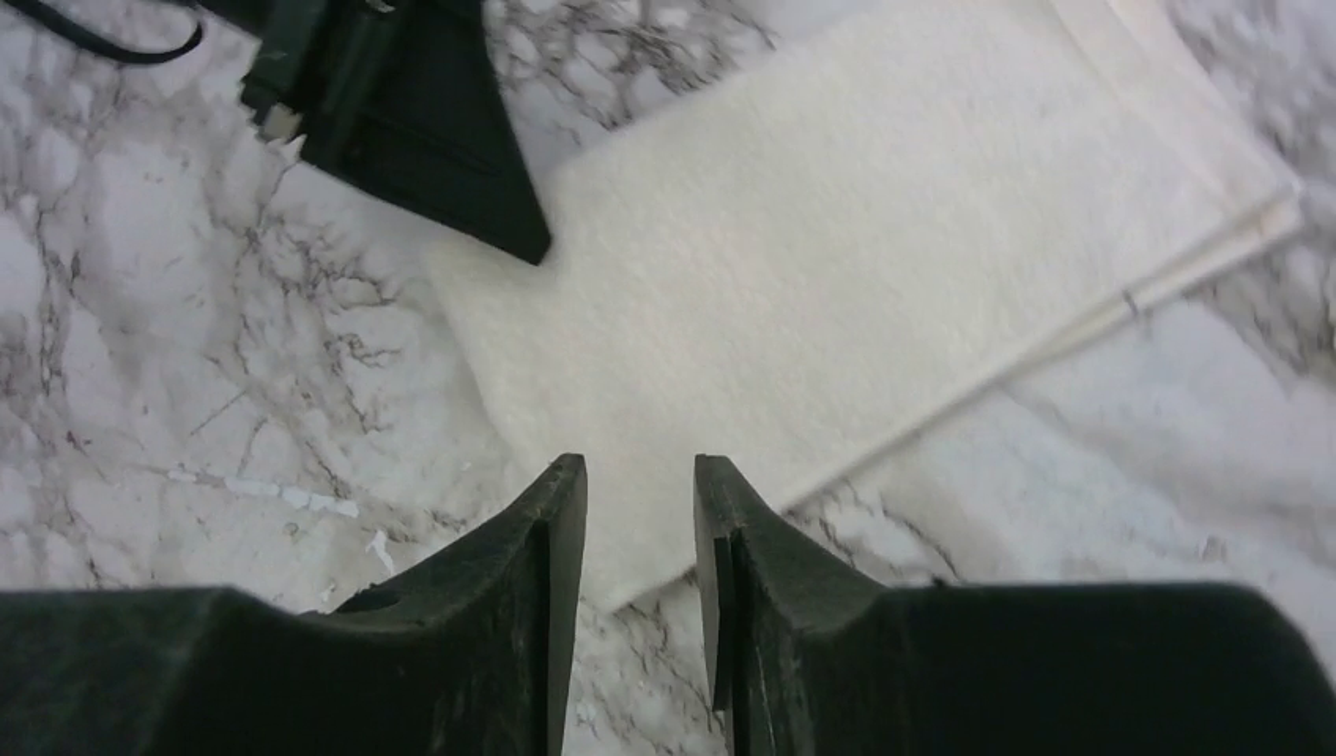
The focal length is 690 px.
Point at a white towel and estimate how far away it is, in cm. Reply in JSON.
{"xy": [887, 219], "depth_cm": 26.7}
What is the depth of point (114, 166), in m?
0.336
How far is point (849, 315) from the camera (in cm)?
25.8
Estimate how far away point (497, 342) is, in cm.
26.2
